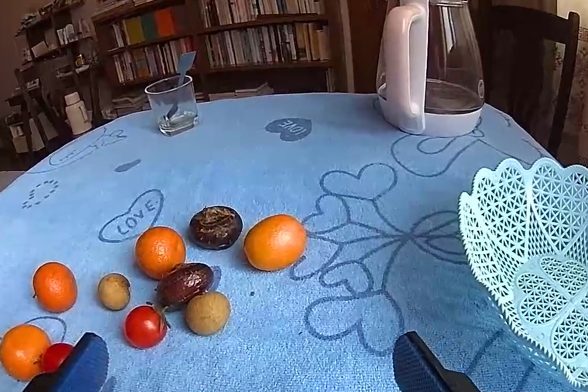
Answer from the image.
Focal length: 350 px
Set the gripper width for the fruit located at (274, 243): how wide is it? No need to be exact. approx. 4 cm
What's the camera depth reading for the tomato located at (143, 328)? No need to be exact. approx. 20 cm
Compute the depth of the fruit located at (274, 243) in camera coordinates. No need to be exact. approx. 24 cm
